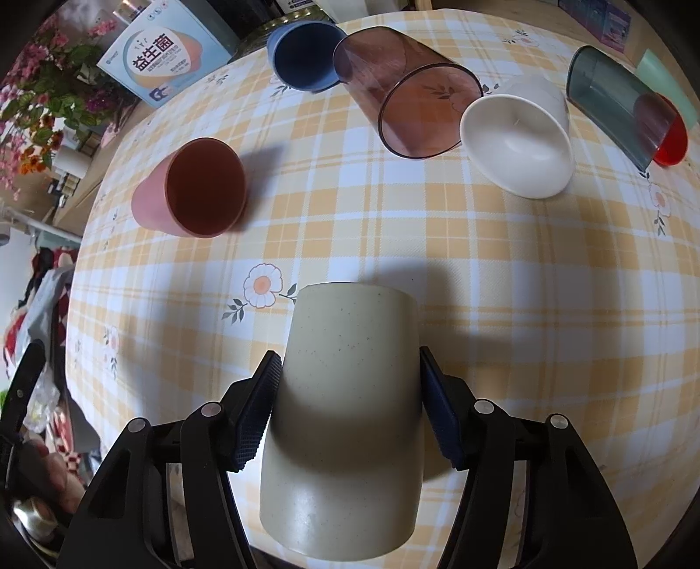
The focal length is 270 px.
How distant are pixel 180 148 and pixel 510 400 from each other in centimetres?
24.5

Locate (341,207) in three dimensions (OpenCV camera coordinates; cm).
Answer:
(-0.2, -5.3, 16.7)

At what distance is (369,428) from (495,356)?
3.27 inches

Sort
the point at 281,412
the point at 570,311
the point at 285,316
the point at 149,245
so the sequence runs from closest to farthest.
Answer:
the point at 281,412 < the point at 570,311 < the point at 285,316 < the point at 149,245

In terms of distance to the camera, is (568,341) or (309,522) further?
(568,341)

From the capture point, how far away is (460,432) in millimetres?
66

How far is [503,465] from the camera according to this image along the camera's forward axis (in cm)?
4.9

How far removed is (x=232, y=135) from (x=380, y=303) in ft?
0.800

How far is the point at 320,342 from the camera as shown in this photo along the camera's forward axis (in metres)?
0.093

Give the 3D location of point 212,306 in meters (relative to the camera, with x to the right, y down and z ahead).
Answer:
(-0.099, 0.012, 0.185)

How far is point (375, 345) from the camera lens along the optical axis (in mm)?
91

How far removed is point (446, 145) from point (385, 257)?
8.6 cm

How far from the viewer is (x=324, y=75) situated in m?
0.195

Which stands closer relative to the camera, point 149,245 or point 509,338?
point 509,338

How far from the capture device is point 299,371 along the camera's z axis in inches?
3.65

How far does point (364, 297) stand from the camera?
0.317ft

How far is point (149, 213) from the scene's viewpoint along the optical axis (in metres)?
0.159
